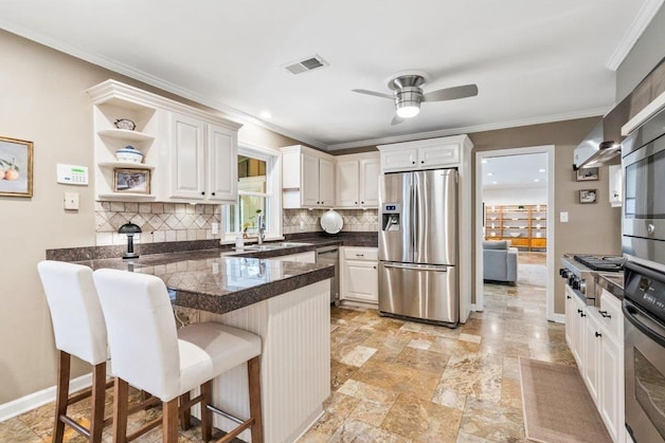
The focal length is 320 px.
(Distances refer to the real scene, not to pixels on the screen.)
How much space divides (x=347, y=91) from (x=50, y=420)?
3.32 metres

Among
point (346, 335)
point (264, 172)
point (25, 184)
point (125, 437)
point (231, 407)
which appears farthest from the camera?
point (264, 172)

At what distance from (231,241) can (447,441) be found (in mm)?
2699

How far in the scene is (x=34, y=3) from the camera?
1850 millimetres

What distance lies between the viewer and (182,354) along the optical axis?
1354 mm

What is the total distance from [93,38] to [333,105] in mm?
2066

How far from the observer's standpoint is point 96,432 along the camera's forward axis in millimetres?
1502

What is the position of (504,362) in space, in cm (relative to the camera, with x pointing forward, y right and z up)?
(278, 149, -122)

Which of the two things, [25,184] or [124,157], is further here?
[124,157]

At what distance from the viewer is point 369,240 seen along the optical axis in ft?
15.2

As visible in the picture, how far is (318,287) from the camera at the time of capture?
1.91 metres

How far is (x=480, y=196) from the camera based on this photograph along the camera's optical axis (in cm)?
418

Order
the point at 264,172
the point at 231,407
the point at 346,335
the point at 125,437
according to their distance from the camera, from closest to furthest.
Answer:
the point at 125,437 → the point at 231,407 → the point at 346,335 → the point at 264,172

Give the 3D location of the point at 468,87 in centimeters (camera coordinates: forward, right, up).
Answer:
(234, 99, 98)

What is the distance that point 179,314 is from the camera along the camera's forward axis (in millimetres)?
2119

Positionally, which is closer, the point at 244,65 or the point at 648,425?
the point at 648,425

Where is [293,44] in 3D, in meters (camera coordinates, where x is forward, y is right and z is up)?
(2.27, -0.27, 1.25)

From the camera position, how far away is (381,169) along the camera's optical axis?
165 inches

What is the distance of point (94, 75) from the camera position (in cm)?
243

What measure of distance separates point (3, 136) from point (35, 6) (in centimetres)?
80

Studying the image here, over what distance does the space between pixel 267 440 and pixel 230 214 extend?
8.42 ft

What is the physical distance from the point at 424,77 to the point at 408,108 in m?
0.27

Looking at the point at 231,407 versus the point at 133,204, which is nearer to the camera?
the point at 231,407
